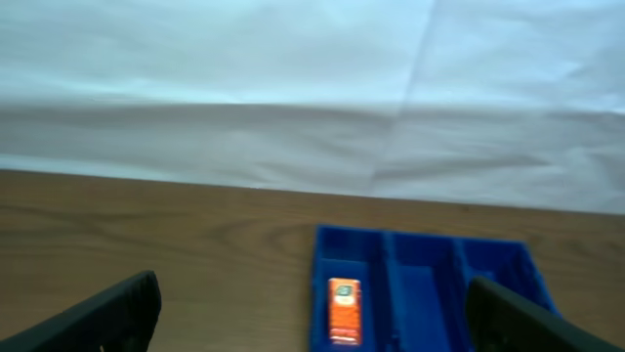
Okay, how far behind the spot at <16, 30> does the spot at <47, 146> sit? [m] 0.131 m
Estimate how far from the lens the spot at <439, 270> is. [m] 0.467 m
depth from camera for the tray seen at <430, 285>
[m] 0.477 m
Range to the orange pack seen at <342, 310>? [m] 0.395 m
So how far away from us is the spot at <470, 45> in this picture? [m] 0.379 m
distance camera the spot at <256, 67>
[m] 0.404 m
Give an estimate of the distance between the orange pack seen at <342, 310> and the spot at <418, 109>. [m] 0.286 m
